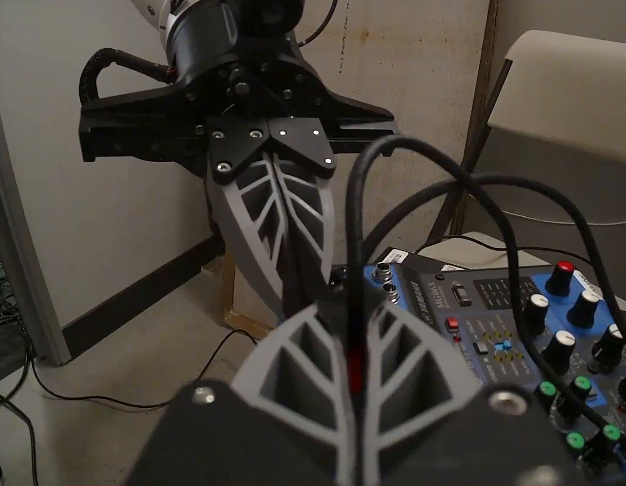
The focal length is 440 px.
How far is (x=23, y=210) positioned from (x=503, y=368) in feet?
3.559

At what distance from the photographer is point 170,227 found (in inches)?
55.37

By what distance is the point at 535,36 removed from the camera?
0.770 m

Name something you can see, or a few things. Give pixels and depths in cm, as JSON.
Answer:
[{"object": "mixer", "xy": [498, 315], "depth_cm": 22.9}]

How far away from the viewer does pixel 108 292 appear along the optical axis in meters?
1.273

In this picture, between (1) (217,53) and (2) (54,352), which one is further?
(2) (54,352)

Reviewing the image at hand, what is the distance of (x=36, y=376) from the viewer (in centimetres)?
113.5

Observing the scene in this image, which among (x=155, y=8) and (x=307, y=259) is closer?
(x=307, y=259)

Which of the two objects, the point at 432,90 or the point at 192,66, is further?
the point at 432,90

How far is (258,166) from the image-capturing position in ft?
0.573

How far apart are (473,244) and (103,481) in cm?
91.9

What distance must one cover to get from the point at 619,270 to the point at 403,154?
0.640m

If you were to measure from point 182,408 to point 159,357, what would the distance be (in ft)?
4.088

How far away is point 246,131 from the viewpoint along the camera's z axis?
6.93 inches

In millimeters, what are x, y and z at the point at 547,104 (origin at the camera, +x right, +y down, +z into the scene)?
(443, -259, 744)

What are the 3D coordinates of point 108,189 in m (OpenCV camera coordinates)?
(-0.560, -0.139, 1.170)

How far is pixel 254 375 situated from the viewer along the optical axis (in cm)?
8.9

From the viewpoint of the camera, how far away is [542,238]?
1.072m
